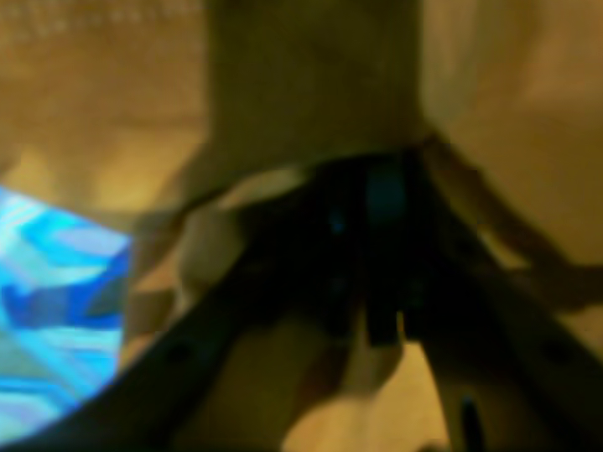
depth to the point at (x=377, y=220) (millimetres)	93
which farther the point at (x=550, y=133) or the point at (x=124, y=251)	point at (x=124, y=251)
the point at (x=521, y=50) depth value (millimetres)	96
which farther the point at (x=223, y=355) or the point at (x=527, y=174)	point at (x=527, y=174)
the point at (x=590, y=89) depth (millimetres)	98
